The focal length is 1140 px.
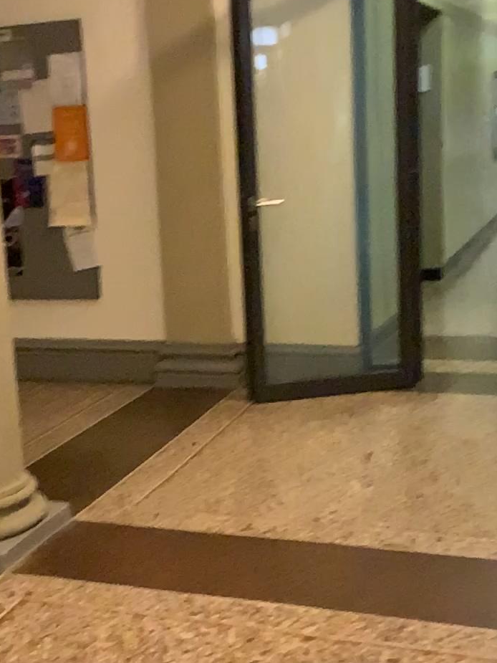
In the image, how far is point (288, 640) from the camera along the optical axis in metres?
3.33

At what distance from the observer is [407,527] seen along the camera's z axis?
13.7 ft

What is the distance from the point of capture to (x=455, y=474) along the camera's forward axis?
473 centimetres

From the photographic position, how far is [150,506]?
4414 mm

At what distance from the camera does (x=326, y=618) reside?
3.46m

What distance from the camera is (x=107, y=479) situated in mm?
4747
